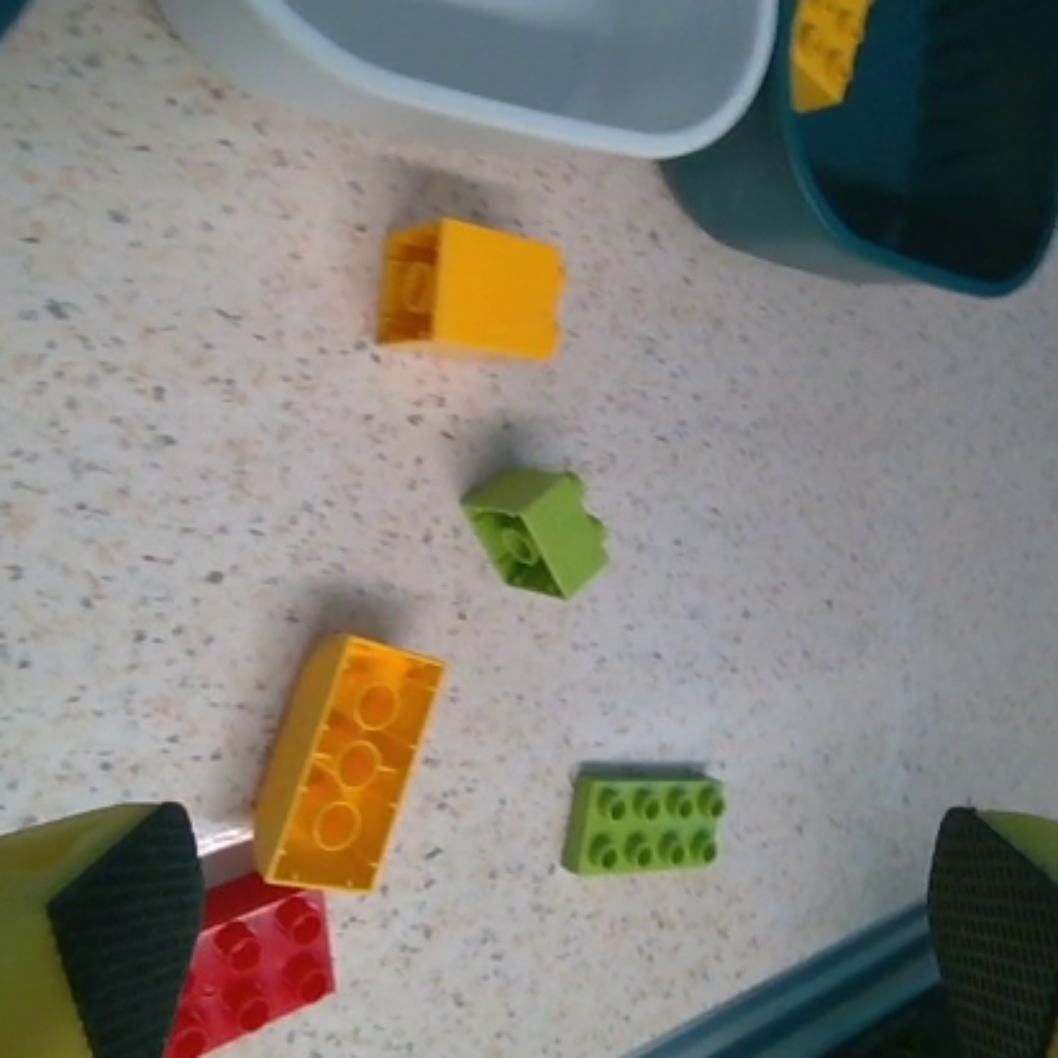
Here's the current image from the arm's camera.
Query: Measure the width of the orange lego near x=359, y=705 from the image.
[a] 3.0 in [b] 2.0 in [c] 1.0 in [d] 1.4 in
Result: [d] 1.4 in
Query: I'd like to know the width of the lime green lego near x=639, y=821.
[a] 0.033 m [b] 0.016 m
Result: [a] 0.033 m
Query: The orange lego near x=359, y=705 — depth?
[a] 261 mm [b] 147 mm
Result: [a] 261 mm
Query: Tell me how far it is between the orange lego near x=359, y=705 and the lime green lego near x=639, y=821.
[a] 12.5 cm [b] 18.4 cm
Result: [a] 12.5 cm
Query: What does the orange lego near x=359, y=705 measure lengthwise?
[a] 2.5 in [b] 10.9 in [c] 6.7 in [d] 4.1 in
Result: [a] 2.5 in
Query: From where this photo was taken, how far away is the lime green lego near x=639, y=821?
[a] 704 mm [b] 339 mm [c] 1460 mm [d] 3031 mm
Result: [b] 339 mm
